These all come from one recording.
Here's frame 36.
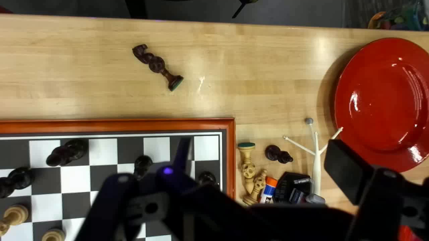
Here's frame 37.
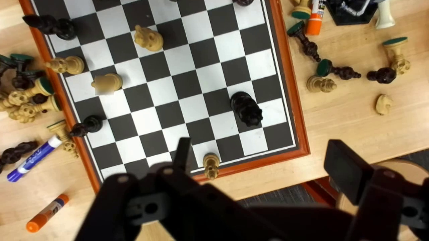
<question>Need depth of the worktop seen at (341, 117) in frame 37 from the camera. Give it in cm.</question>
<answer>40.5 centimeters.</answer>
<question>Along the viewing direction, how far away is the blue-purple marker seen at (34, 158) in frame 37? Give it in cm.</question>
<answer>40.5 centimeters.</answer>
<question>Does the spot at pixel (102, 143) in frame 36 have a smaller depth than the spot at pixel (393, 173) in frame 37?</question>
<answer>No.</answer>
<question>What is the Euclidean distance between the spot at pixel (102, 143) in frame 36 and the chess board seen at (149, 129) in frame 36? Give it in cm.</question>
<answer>7.3 centimeters.</answer>
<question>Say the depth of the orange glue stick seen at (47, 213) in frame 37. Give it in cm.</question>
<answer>38.8 centimeters.</answer>
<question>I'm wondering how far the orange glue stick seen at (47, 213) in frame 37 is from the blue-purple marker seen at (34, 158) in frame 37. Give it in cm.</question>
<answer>9.2 centimeters.</answer>
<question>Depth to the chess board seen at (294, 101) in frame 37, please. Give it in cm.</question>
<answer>39.5 centimeters.</answer>
